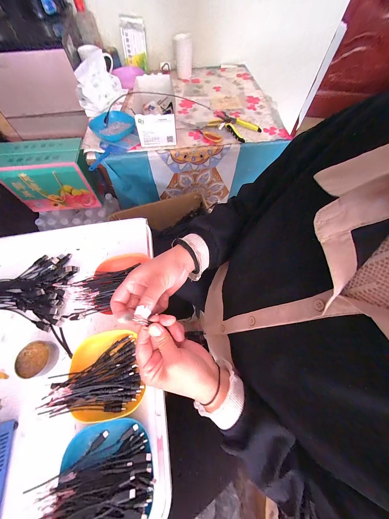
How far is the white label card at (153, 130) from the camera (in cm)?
58.9
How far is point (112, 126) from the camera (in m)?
0.628
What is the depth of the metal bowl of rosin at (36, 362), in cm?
36.3
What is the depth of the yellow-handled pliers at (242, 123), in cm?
66.9
